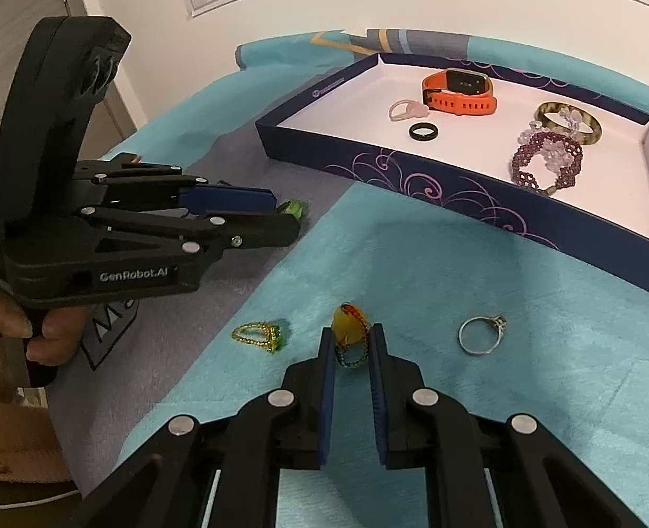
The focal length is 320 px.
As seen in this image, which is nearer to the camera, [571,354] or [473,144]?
[571,354]

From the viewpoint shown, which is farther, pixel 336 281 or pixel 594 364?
pixel 336 281

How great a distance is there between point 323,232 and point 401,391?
0.114 metres

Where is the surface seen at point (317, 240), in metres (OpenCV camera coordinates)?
(-0.004, -0.013, 0.178)

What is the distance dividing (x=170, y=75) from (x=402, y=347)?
102.7 centimetres

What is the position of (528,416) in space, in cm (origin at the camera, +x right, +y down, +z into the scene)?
(5.0, 3.9, 6.2)

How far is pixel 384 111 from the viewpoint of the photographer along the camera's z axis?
0.841ft

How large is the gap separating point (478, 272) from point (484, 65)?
0.229 metres

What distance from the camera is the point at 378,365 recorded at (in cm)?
9.3

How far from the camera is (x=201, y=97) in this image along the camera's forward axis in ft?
1.430

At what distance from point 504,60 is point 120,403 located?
0.443 m

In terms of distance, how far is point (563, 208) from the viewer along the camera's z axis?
0.382 ft

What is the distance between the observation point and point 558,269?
0.128 metres

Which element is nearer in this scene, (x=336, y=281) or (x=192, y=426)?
(x=192, y=426)

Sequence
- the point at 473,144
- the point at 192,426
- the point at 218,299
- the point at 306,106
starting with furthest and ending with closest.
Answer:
1. the point at 306,106
2. the point at 473,144
3. the point at 218,299
4. the point at 192,426

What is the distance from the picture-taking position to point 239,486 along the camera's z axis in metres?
0.050

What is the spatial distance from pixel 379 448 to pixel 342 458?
0.043 metres

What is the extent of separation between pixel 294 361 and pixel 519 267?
11.5cm

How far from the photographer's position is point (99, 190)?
0.418 ft

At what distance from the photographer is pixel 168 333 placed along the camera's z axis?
0.159 m

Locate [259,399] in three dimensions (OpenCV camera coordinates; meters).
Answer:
(-0.017, 0.036, 0.079)

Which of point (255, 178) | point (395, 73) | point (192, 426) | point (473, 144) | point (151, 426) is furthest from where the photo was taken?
point (395, 73)

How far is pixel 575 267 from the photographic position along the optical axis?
0.126m
